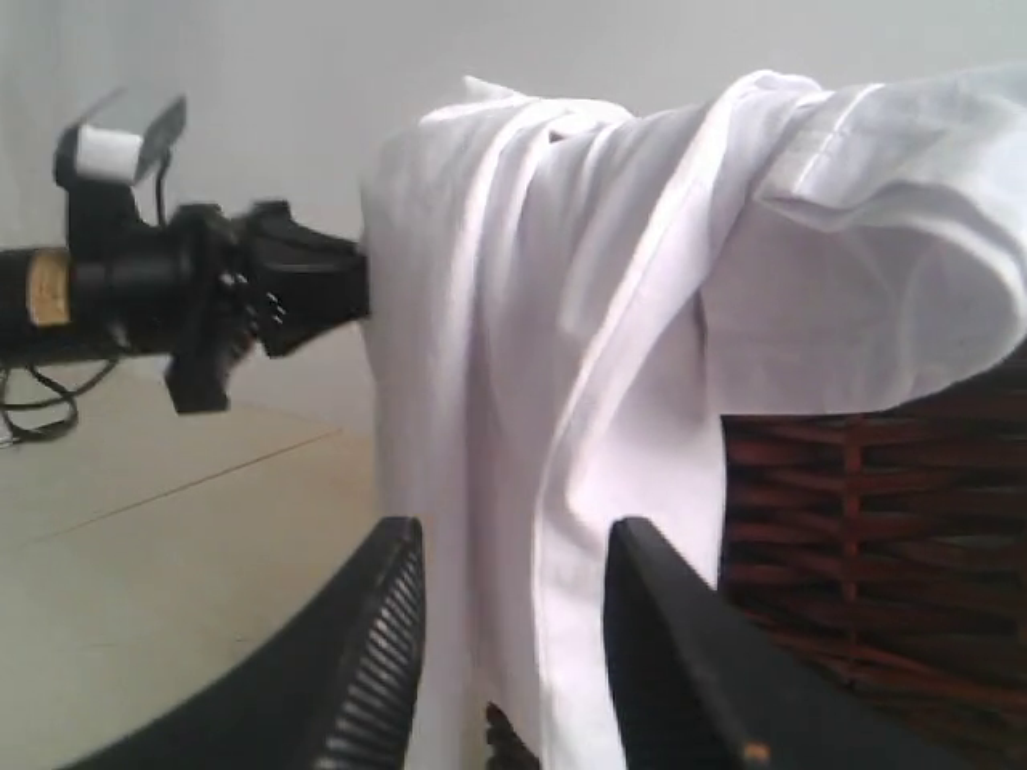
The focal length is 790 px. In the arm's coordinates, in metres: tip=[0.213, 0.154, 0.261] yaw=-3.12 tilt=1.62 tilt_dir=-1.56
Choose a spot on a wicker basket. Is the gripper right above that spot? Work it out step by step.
Wicker basket: pixel (865, 531)
Spot straight below the gripper: below the picture
Error right in the picture: about 0.098 m
Error up in the picture: about 0.098 m
Picture right, in the arm's axes = (cos(yaw), sin(yaw)) = (cos(-3.12), sin(-3.12)) = (-1.000, -0.022)
Picture up, in the arm's axes = (-sin(yaw), cos(yaw)) = (0.022, -1.000)
Move = error right * picture right + error up * picture up = 0.098 * (-1.000, -0.022) + 0.098 * (0.022, -1.000) = (-0.096, -0.100) m
Goal = tip + move = (0.213, 0.154) + (-0.096, -0.100) = (0.117, 0.054) m
Length of the move = sqrt((-0.096)^2 + (-0.100)^2) = 0.139 m
Lined up (within 0.02 m)? 0.139 >= 0.02, so no
